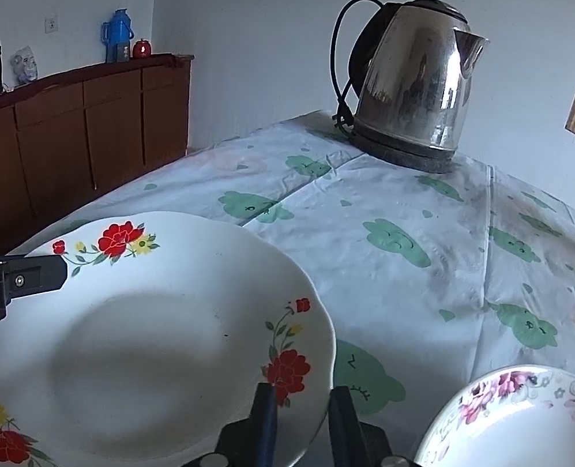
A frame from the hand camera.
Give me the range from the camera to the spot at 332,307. It's roughly 20.1 centimeters from the lens.
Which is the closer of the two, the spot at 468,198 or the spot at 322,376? Looks like the spot at 322,376.
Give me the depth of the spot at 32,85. About 134.8 centimeters from the camera.
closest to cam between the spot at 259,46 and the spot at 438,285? The spot at 438,285, by the look of it.
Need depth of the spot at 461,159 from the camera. Around 55.8 centimeters.
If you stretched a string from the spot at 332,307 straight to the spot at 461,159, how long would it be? Roughly 48.4 centimeters in a straight line.
